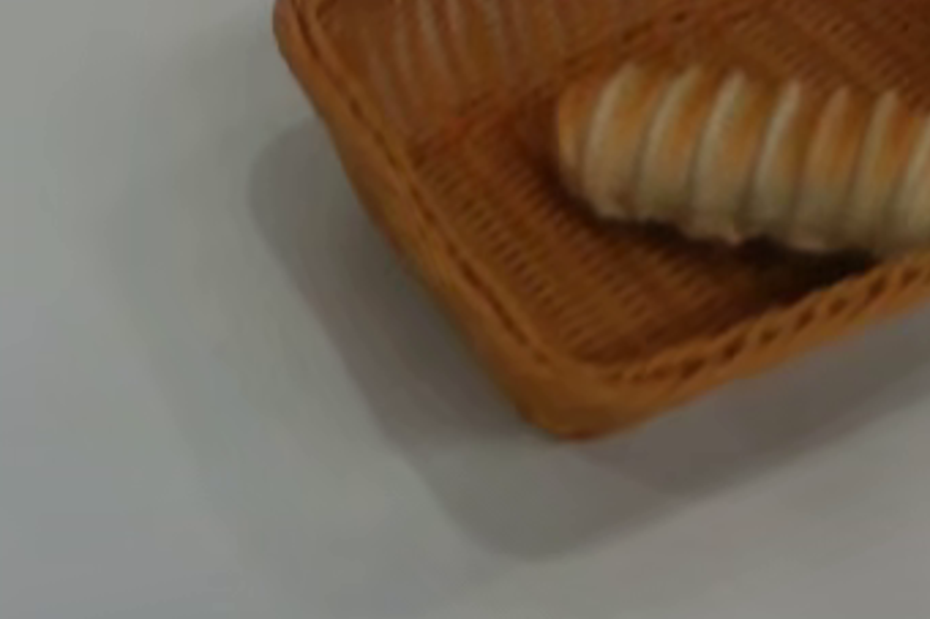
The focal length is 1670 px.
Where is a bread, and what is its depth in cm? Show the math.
Pixel: (729, 156)
Edges: (772, 238), (793, 81)
Apparent size = √((793 − 772)² + (238 − 81)²) = 158 px
Real size ≈ 5.2 cm
Distance from the camera = focal length × real size / apparent size = 1670 × 5.2 / 158 = 55.0 cm
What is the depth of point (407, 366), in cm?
58.1
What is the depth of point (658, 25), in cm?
63.7
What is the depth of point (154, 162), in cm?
63.2
